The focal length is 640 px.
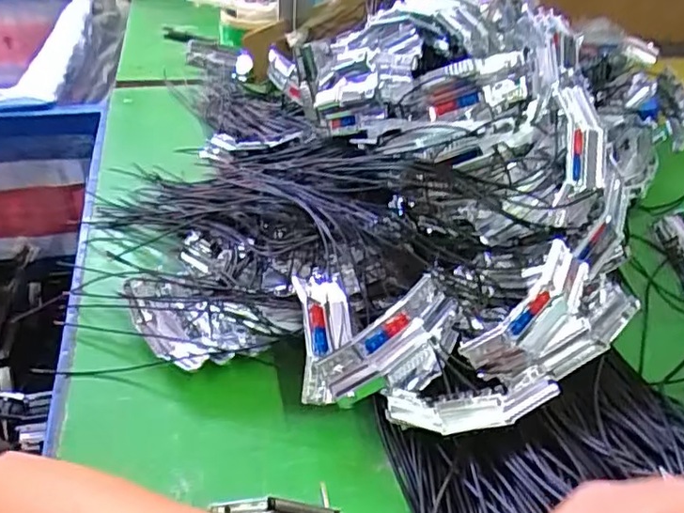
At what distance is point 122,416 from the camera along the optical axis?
42.8cm

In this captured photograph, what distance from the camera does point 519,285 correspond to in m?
0.45

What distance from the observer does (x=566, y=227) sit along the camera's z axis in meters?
0.44

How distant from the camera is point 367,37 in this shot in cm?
51.3

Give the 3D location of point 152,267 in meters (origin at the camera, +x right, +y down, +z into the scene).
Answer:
(-0.154, 0.009, 0.511)

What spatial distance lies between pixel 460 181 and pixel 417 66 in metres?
0.10

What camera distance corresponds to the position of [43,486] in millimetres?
231

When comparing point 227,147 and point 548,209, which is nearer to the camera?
point 548,209

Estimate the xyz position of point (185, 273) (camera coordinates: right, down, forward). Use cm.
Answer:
(-12.1, 1.3, 48.9)

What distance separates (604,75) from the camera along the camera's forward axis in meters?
0.63

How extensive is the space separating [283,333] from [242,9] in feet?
1.97

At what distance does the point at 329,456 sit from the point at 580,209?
0.23 m

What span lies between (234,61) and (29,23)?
865 millimetres

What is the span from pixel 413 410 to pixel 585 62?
41.9 cm

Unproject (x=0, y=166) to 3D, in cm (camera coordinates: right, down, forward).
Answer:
(-47.2, -12.4, 86.0)

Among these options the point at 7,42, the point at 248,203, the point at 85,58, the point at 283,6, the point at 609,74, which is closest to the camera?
the point at 248,203

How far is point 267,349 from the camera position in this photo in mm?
435

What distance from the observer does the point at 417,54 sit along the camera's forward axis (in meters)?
0.48

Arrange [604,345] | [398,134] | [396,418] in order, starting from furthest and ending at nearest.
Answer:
1. [398,134]
2. [604,345]
3. [396,418]

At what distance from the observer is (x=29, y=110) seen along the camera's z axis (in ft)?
2.71

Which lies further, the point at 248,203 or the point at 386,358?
the point at 248,203

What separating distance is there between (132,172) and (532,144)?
39.4cm

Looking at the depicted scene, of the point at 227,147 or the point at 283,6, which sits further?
the point at 283,6
